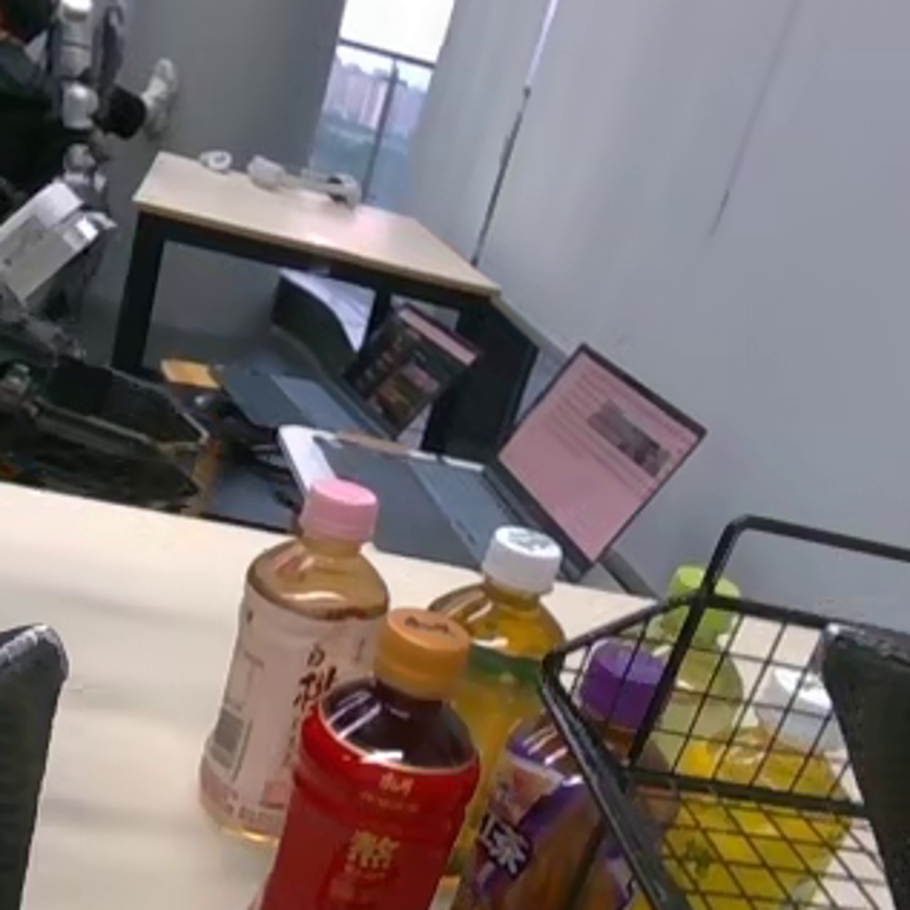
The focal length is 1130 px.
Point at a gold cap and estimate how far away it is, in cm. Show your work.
Position in the image: (426, 644)
Edges: (383, 640), (462, 667)
Size in pixels = sqrt((462 - 383)^2 + (667 - 640)^2) = 83 px
Physical size: about 2.7 cm
Distance from the camera = focal length * physical size / size in pixels = 1130 * 2.7 / 83 = 36.8 cm
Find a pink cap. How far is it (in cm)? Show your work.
Position in the image: (343, 509)
Edges: (304, 503), (375, 517)
Size in pixels = sqrt((375 - 304)^2 + (517 - 503)^2) = 72 px
Physical size: about 2.9 cm
Distance from the camera = focal length * physical size / size in pixels = 1130 * 2.9 / 72 = 45.5 cm
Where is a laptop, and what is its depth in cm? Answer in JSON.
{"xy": [584, 420], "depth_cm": 140.4}
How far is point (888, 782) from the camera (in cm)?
9.3
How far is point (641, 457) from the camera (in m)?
1.286
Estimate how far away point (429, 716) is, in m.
0.367
